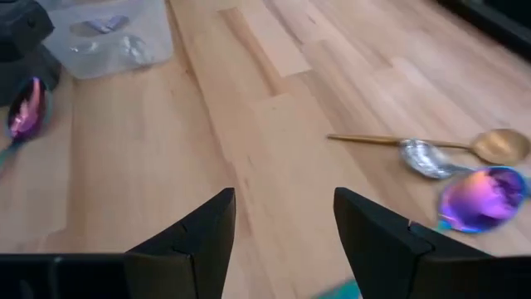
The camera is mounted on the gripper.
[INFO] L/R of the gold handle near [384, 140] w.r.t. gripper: Right.
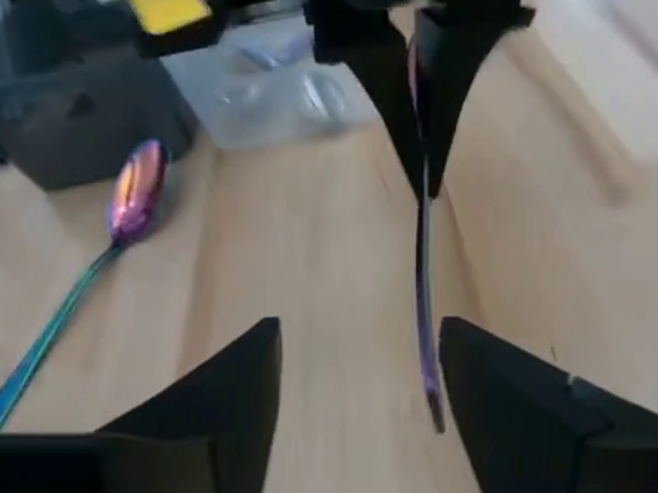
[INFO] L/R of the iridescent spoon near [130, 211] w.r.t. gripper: Left.
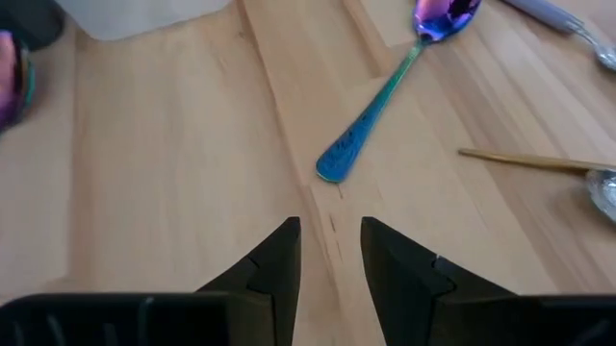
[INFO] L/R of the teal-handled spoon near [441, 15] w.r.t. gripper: Right.
